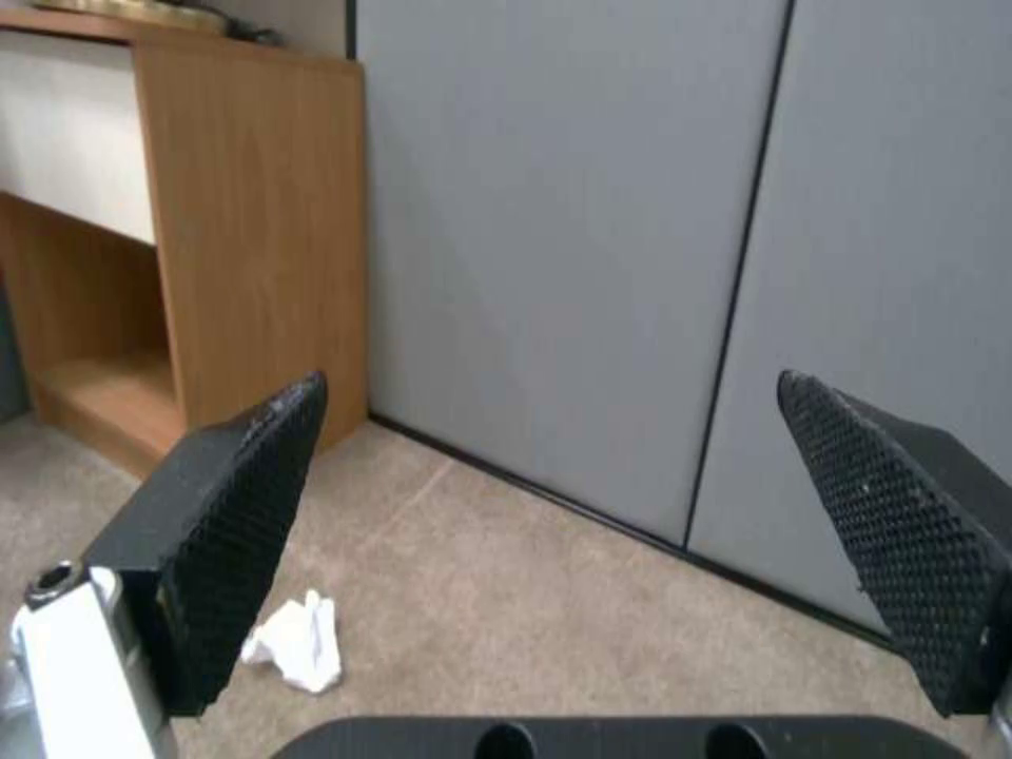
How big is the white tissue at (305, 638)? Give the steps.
True size ≈ 8.8 cm
Opposite edges: (267, 620), (339, 655)
Apparent size = √((339 − 267)² + (655 − 620)²) = 80 px
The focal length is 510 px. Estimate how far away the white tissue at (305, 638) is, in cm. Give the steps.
Distance = focal length × true size / apparent size = 510 × 8.8 / 80 = 56.1 cm
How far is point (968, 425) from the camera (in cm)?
51.8
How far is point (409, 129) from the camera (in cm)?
74.9
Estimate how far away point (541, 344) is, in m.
0.738
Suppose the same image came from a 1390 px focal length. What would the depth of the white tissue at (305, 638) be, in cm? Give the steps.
Distance = focal length × true size / apparent size = 1390 × 8.8 / 80 = 152.9 cm
